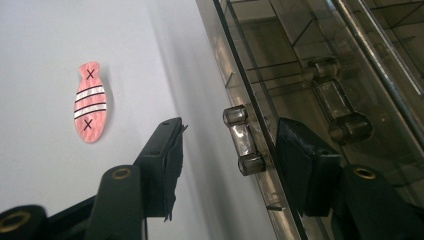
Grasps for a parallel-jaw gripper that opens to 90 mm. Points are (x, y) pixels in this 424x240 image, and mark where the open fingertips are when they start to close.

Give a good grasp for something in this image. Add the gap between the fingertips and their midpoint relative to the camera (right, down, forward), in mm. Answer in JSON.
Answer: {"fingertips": [[62, 81], [127, 82]], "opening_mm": 46, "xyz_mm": [-86, -28, 161]}

